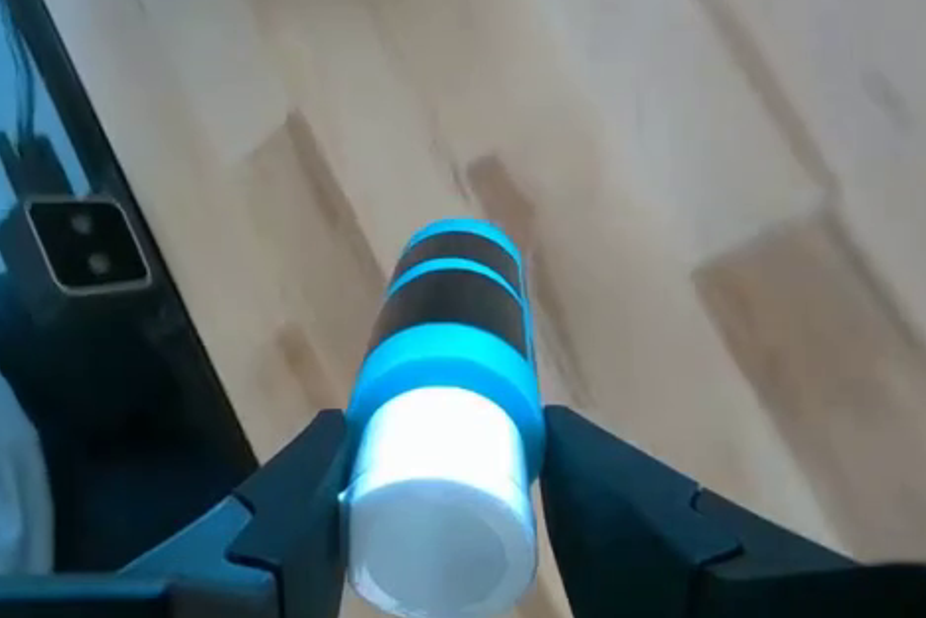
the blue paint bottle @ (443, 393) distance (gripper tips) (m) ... 0.017
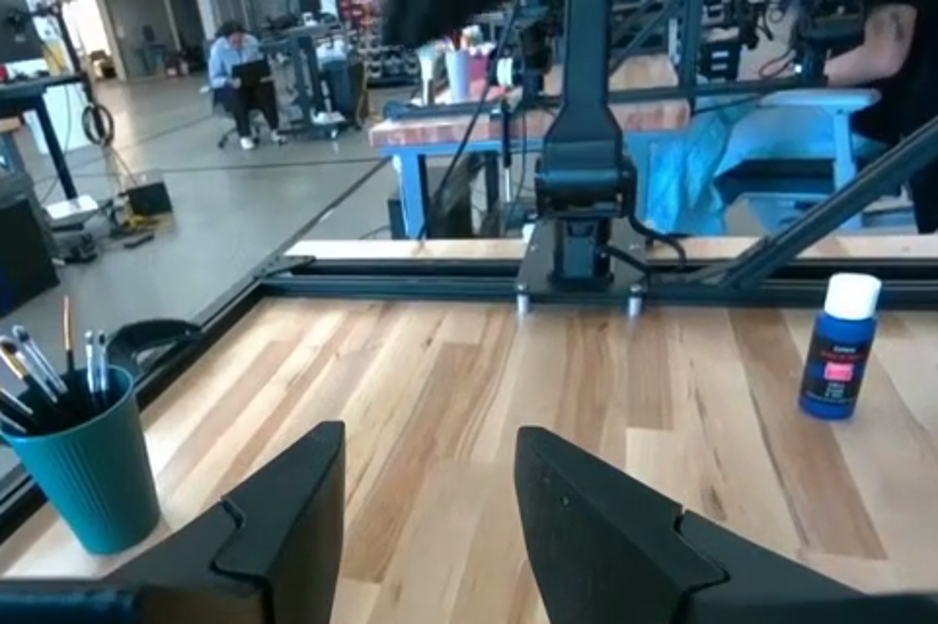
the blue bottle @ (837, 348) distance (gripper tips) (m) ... 0.425
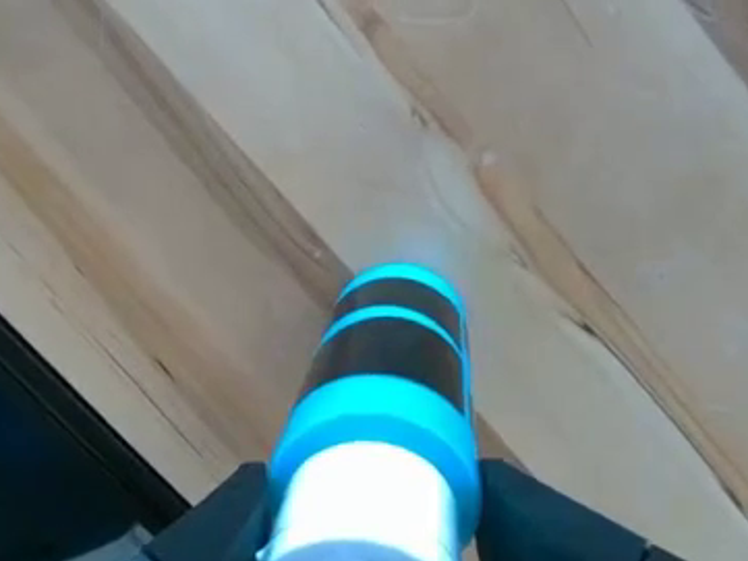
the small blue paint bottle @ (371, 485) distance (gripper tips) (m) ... 0.021
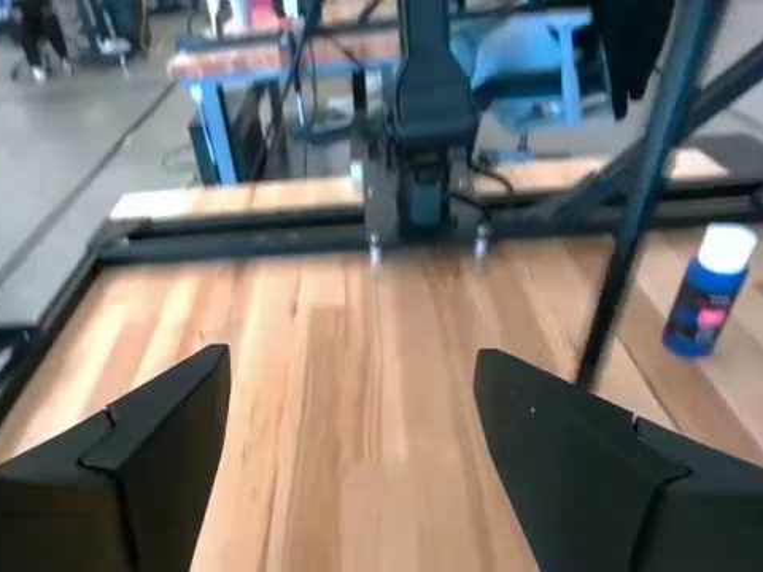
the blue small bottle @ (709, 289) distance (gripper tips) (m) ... 0.359
